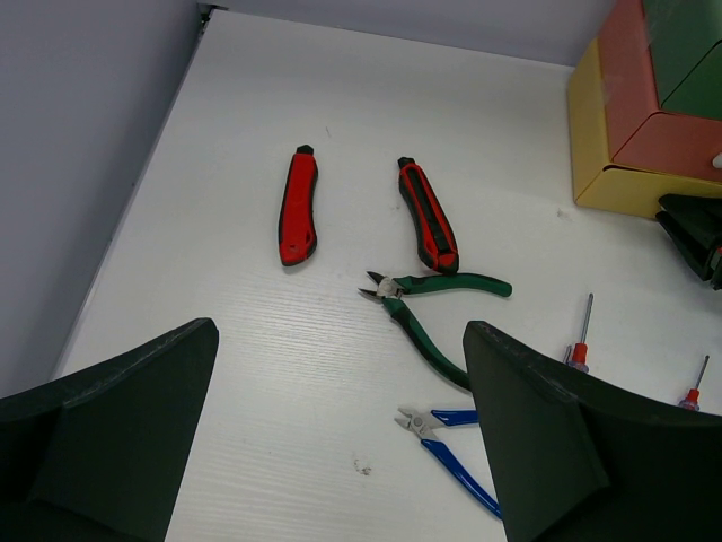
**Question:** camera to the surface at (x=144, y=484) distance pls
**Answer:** 3.9 inches.

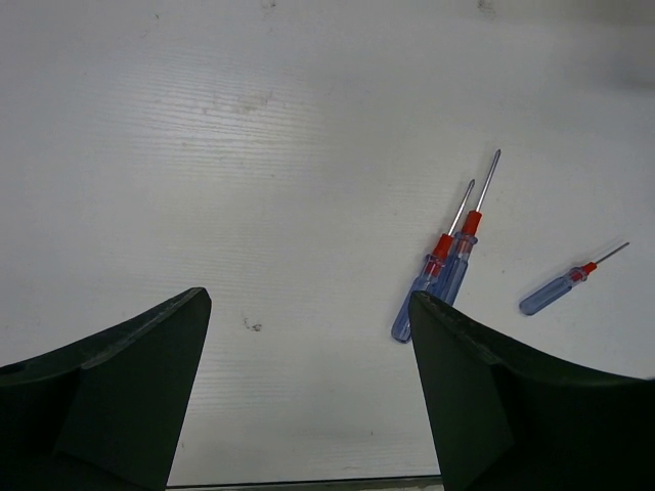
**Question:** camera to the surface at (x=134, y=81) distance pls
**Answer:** 12.6 inches.

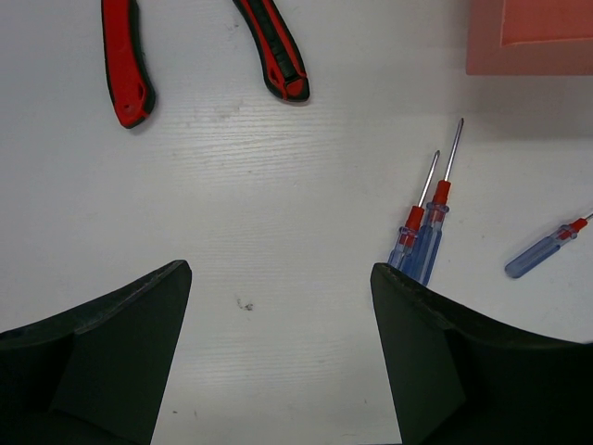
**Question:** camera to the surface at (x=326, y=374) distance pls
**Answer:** 13.6 inches.

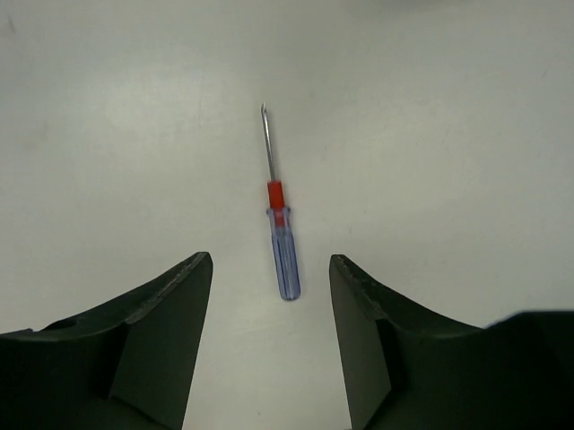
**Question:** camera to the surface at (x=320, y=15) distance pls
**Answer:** 10.7 inches.

